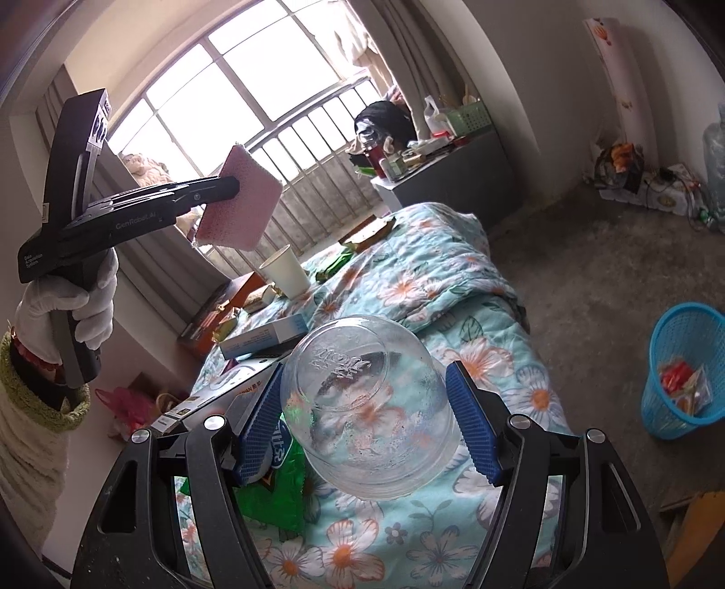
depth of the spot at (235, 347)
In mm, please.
375 mm

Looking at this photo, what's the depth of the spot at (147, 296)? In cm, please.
119.1 cm

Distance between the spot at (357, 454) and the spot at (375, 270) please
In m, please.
0.322 m

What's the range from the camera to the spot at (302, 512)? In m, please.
0.182 m

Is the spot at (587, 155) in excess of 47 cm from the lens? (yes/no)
Yes

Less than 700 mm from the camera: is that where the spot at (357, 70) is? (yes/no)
No

